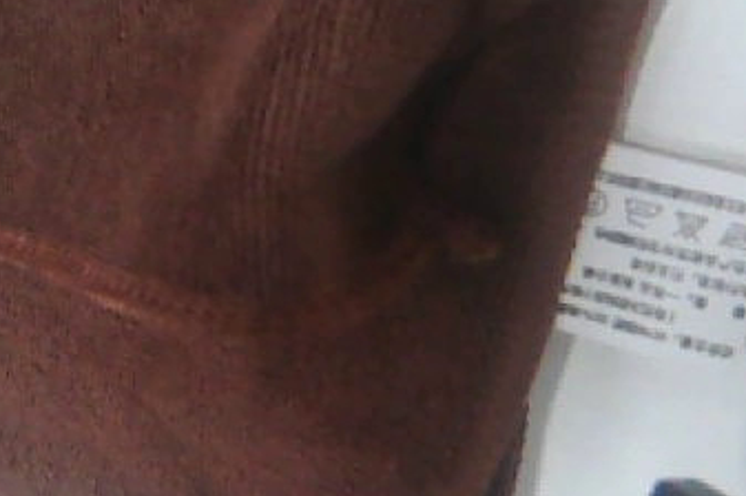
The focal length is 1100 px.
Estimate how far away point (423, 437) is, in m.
0.147
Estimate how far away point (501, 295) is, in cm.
14.5
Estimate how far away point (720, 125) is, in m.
0.136
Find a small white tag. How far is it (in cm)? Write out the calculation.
Location: (687, 253)
Edges: (651, 350), (699, 161)
Size in pixels = √((699 − 651)² + (350 − 161)²) = 195 px
Physical size ≈ 2.5 cm
Depth = focal length × physical size ÷ size in pixels = 1100 × 2.5 ÷ 195 = 14.1 cm
